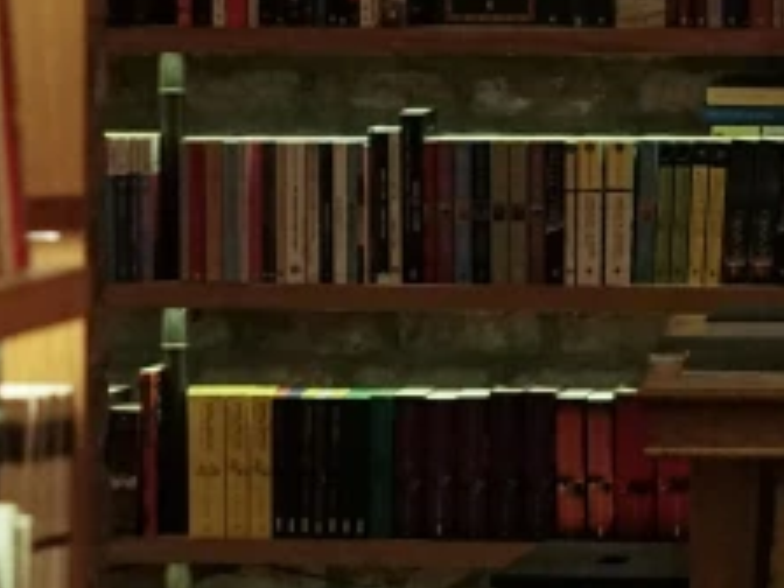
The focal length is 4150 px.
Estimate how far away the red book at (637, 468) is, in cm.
714.5
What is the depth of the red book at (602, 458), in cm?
715.2
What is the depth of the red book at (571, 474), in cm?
715.2
